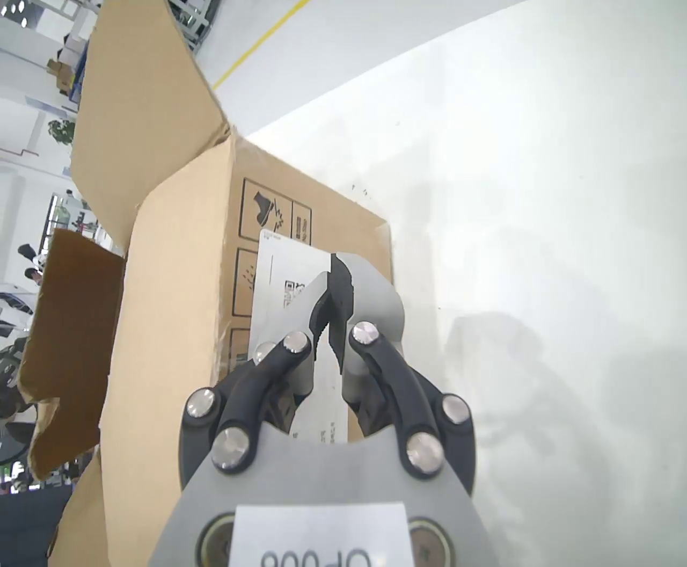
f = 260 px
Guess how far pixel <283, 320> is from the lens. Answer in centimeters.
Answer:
9.4
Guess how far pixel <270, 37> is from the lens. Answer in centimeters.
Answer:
203.9
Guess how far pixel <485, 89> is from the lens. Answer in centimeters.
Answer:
19.6
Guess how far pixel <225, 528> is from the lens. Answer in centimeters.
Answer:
4.4
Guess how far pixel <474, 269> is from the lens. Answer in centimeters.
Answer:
18.4
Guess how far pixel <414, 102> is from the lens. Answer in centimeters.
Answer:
24.3
